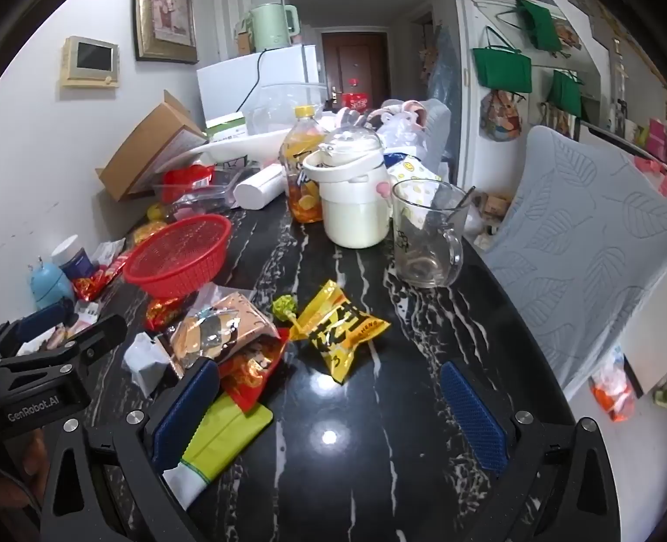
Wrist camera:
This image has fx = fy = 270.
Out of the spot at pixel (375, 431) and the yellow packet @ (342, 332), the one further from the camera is the yellow packet @ (342, 332).
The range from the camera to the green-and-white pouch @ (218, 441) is 17 cm.
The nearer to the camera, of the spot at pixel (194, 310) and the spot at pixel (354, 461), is the spot at pixel (354, 461).
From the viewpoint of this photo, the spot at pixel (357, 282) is 33 cm away.
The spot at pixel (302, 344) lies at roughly 26 cm from the camera.
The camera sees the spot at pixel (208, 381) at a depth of 10 cm.
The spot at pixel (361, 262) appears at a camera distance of 36 cm.
